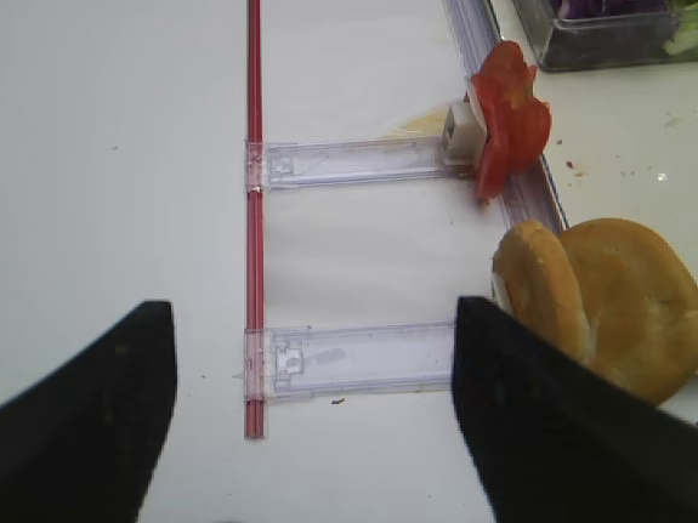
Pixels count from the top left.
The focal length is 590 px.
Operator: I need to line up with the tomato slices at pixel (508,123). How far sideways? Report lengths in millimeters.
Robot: 120 mm to the right
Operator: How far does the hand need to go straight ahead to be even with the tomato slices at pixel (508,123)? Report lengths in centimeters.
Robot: Approx. 24.9 cm
